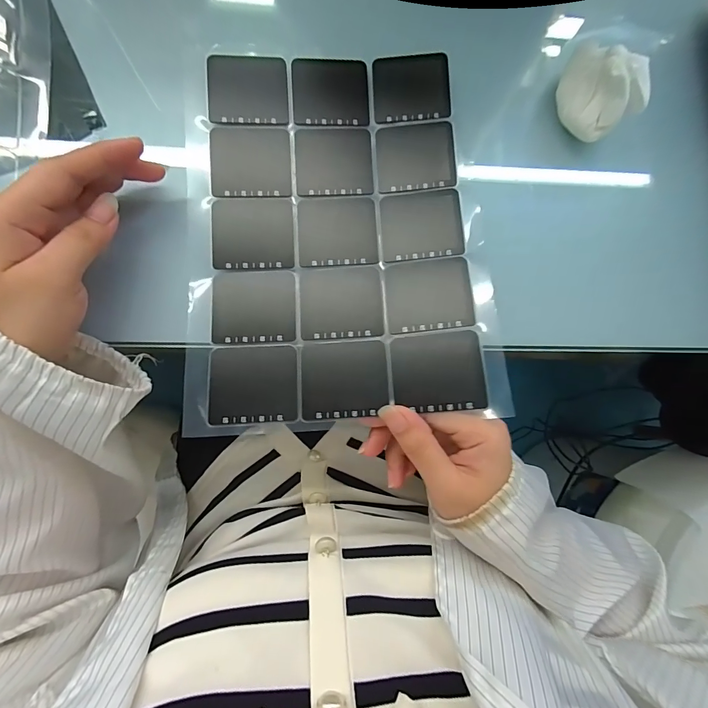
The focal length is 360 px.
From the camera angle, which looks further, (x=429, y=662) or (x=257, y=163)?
(x=257, y=163)

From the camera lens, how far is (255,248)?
0.829 feet

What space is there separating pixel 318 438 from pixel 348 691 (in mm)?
181

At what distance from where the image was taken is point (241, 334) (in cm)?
24.1

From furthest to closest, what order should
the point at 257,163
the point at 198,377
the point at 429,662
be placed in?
the point at 257,163, the point at 198,377, the point at 429,662

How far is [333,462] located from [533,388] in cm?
87.8

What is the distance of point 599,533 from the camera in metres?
0.297

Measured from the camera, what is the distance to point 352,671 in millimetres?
187

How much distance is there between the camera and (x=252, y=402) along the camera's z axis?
9.14 inches

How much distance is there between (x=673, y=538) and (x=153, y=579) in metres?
0.655

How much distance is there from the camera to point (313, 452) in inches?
12.60

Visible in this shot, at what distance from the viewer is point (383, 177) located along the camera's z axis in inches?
10.36

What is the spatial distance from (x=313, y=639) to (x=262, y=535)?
0.097 m

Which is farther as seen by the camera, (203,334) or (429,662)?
(203,334)

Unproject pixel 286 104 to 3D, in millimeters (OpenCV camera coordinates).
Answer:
(-49, -181, 261)

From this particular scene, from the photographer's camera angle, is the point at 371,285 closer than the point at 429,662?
No

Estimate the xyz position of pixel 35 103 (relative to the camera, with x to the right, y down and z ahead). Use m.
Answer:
(-0.214, -0.169, 0.243)

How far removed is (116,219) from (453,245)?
21.4 centimetres

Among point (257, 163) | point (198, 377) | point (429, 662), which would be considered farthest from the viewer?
point (257, 163)

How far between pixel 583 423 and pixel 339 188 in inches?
28.99

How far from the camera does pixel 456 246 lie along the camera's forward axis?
9.78 inches

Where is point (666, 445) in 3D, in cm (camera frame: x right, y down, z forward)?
(53.5, 15.6, 61.7)

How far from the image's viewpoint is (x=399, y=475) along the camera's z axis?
0.243 m
